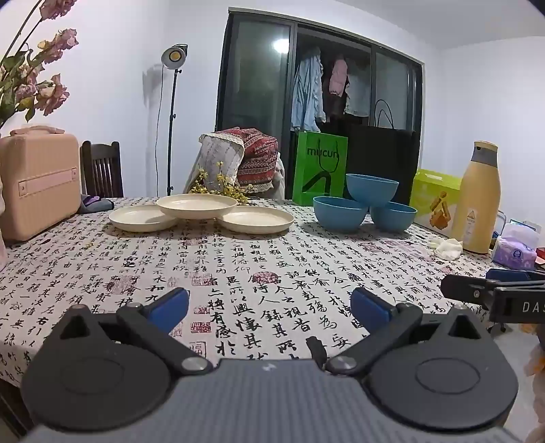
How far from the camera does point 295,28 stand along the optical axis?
199.8cm

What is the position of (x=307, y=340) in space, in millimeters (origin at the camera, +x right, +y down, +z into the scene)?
(39, 123, 253)

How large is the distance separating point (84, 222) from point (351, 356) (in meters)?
0.71

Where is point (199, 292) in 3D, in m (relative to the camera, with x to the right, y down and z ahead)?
(-0.096, 0.089, 0.328)

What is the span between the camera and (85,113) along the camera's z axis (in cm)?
82.5

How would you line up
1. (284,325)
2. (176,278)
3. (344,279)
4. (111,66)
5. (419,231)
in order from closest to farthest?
(284,325) < (176,278) < (344,279) < (419,231) < (111,66)

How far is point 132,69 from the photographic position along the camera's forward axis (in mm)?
1294

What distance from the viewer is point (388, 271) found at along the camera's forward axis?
42.9cm

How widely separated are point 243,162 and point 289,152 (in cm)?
115.7

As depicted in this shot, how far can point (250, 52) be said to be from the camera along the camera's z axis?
203.7cm

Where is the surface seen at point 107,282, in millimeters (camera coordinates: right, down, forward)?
(-240, 82, 312)

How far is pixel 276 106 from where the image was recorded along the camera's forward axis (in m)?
2.27

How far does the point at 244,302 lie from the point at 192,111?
2043mm

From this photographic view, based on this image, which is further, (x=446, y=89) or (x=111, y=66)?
(x=446, y=89)

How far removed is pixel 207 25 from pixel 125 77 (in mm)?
1123

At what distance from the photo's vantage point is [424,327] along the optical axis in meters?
0.08

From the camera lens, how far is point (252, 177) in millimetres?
1410

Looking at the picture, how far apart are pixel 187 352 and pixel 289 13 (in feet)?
9.31

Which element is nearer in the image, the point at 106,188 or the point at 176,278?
the point at 176,278

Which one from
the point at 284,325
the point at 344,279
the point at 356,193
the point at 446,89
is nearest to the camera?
the point at 284,325

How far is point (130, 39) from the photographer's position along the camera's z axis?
1103 millimetres

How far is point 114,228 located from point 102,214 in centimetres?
16.3
